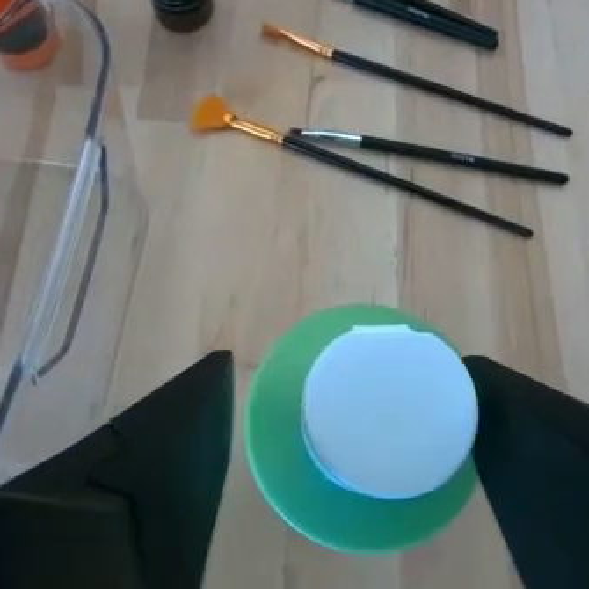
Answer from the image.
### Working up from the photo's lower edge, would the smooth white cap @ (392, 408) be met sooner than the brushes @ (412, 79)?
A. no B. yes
B

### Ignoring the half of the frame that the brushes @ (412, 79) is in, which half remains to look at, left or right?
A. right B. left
B

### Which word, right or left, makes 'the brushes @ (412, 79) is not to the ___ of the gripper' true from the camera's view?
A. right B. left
B

